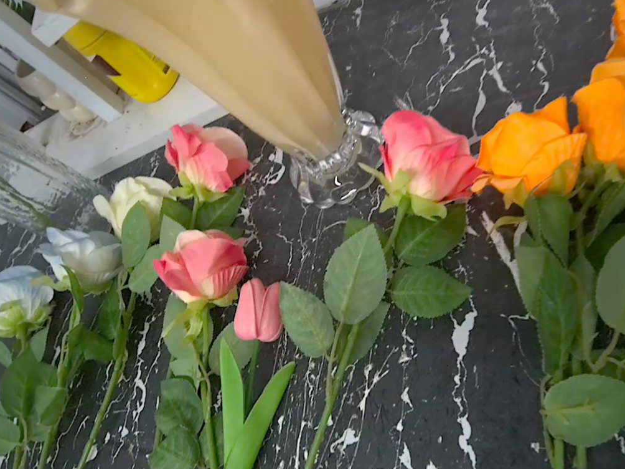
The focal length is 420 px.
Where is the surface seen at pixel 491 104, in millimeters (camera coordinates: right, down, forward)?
(144, -96, 323)

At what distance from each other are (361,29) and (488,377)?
1.157ft

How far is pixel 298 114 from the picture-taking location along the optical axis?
0.297 metres

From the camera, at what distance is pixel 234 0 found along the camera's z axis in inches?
8.59

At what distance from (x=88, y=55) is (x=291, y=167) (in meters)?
0.275

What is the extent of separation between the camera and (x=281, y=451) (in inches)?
11.72

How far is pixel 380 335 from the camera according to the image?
0.964 ft

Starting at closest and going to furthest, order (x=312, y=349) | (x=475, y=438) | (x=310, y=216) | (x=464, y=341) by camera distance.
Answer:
(x=475, y=438) < (x=464, y=341) < (x=312, y=349) < (x=310, y=216)

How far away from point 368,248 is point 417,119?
0.289ft

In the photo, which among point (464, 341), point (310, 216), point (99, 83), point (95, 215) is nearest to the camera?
point (464, 341)

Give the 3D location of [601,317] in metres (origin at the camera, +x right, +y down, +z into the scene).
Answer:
(0.157, 0.042, 0.205)

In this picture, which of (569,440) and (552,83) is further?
(552,83)

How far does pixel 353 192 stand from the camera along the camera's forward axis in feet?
1.184

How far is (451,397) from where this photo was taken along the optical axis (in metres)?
0.249

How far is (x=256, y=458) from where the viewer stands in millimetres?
306

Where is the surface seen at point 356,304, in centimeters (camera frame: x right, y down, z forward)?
(3.1, 4.5, 27.9)

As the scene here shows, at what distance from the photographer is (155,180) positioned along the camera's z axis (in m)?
0.463

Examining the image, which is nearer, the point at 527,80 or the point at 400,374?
the point at 400,374

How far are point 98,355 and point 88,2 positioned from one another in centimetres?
30.8

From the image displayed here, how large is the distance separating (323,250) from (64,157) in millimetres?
464

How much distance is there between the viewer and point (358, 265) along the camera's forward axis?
281mm

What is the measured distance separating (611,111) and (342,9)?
0.338 meters

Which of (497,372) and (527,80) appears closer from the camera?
(497,372)
